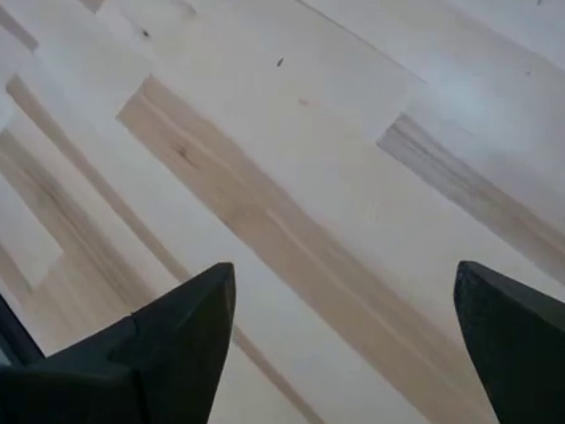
| the spot at (193, 406) vs the spot at (87, 97) farther | spot at (87, 97) |
| the spot at (61, 122) distance from viewpoint (inches) | 12.3 |
| the spot at (151, 339) depth value (inches) | 2.7 |
| viewer distance to the spot at (375, 23) (inches) | 9.7 |
| the spot at (37, 244) depth estimate (inches) | 11.9 |
| the spot at (44, 192) camera range (inches) | 12.1 |
